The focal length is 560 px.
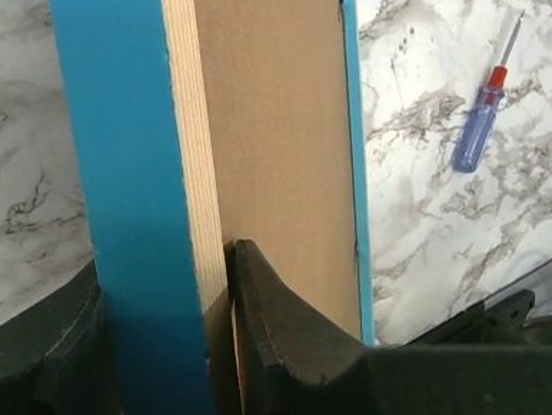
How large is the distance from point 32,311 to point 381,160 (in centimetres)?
39.4

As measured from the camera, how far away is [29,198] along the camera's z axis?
27.6 cm

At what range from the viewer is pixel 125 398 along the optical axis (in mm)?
110

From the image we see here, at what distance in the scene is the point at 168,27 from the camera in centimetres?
8.6

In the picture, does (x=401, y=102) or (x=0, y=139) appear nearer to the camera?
(x=0, y=139)

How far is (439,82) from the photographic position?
497 mm

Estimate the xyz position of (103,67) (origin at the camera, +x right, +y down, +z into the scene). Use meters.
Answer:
(-0.028, -0.023, 0.088)

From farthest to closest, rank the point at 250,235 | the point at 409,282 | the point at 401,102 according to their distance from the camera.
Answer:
1. the point at 409,282
2. the point at 401,102
3. the point at 250,235

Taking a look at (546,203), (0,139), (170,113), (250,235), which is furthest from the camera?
(546,203)

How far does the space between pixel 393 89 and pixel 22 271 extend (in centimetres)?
31.3

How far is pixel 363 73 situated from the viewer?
43.0cm

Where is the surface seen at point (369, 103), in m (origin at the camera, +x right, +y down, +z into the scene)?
(0.072, -0.080, 0.441)

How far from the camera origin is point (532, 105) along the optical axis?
2.010 feet

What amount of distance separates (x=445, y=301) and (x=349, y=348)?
51.6cm

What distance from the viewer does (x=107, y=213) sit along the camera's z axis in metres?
0.097

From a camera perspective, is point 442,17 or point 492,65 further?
point 492,65

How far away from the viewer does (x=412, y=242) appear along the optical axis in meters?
0.508

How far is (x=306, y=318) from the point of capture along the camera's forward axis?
9.3 centimetres

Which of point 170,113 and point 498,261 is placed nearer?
point 170,113

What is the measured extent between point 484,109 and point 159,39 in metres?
0.496

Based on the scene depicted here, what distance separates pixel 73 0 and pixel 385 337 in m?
0.463

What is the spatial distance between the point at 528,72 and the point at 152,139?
58.8 cm

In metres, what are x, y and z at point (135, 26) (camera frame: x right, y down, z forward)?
(-0.022, -0.028, 0.085)
